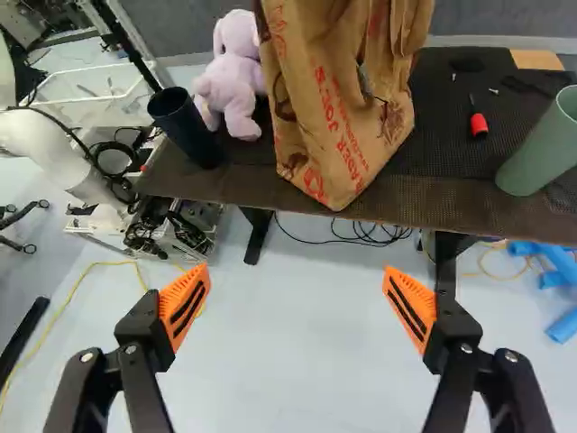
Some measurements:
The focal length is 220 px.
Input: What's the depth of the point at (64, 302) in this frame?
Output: Close to 1.19 m.
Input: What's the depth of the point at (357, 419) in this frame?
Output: Close to 0.74 m.
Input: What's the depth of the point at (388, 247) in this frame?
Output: Close to 1.00 m.
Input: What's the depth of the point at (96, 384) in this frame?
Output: Close to 0.10 m.
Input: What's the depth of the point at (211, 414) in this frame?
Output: Close to 0.83 m.
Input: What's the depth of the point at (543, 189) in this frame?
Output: Close to 0.37 m.
